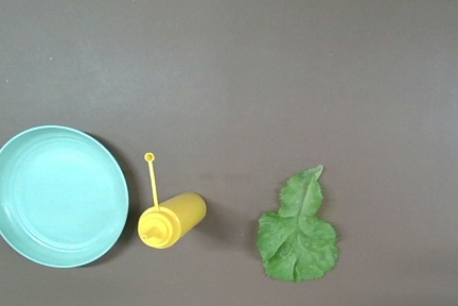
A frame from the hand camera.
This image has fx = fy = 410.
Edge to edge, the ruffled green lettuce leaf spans 97 mm.
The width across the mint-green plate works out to 200 mm.
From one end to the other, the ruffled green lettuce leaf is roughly 141 mm.
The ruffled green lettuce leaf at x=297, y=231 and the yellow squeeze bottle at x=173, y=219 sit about 192 mm from each other.
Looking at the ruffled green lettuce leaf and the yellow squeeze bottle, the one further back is the ruffled green lettuce leaf.
